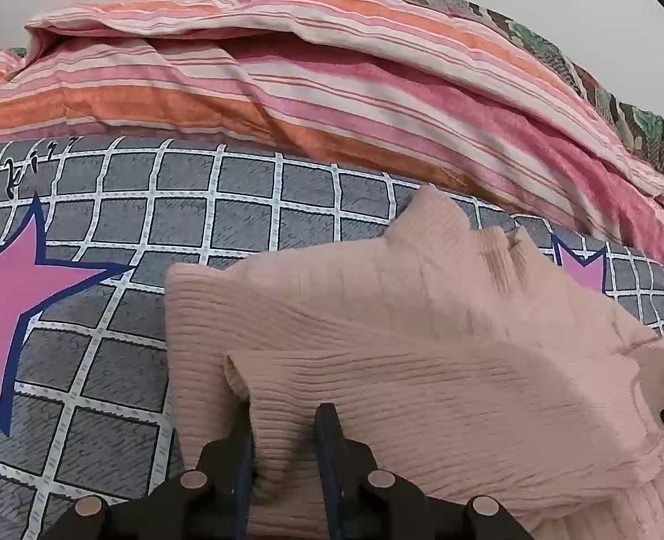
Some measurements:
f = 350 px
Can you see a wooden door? no
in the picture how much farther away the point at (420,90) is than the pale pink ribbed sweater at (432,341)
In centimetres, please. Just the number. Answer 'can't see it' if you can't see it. 8.8
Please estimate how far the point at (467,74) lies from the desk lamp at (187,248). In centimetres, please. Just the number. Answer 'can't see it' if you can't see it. can't see it
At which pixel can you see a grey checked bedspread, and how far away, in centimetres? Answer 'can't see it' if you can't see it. (77,375), 11.1cm
